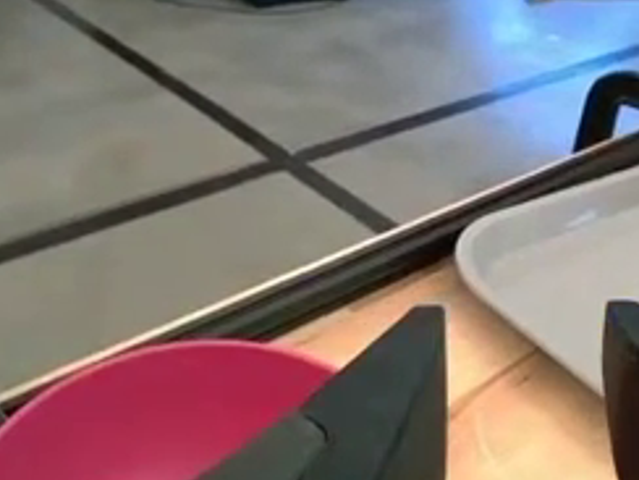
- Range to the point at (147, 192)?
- 233cm
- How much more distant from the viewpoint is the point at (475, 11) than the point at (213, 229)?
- 166cm
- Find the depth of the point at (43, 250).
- 208cm
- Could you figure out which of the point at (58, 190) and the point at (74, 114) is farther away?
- The point at (74, 114)
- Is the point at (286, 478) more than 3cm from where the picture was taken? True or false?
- True
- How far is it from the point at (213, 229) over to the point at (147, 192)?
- 25cm
